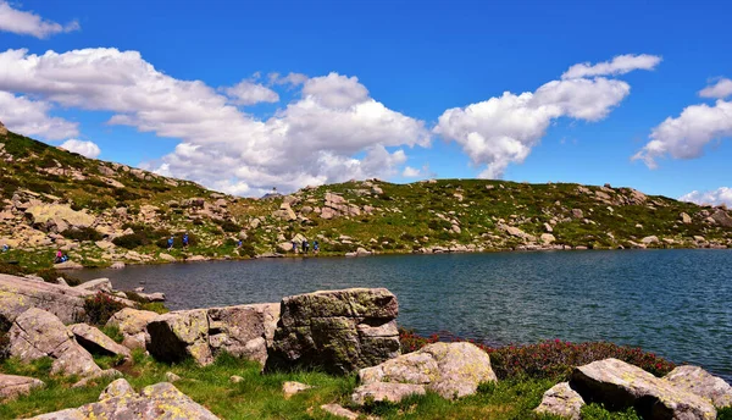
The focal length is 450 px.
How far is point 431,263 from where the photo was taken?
7606 centimetres

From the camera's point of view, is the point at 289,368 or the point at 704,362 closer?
the point at 289,368

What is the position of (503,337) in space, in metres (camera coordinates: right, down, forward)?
(9.02, 8.38, 29.27)

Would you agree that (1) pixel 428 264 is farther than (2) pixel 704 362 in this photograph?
Yes

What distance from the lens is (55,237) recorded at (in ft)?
220

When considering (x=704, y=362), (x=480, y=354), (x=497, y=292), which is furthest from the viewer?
(x=497, y=292)

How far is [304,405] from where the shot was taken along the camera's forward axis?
12805 millimetres

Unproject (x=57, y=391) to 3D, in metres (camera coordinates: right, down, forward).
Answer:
(-9.54, 5.61, 13.79)

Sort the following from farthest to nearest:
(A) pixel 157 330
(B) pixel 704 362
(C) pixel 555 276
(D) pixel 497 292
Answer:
(C) pixel 555 276, (D) pixel 497 292, (B) pixel 704 362, (A) pixel 157 330

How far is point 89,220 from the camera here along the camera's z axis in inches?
2965

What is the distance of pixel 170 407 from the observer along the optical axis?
324 inches

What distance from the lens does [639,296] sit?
43625mm

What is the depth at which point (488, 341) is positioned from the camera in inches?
1117

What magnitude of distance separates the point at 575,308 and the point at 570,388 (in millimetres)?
28709

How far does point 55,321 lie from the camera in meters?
18.0

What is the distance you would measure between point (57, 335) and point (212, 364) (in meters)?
6.10

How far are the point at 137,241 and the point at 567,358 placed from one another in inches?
2891

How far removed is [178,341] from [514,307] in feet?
96.1

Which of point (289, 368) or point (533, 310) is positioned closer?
point (289, 368)

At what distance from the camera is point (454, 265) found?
7238 centimetres

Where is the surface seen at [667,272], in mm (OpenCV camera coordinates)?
(42695, 8884, 62938)

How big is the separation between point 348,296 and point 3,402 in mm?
10817

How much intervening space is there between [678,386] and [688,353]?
48.8ft
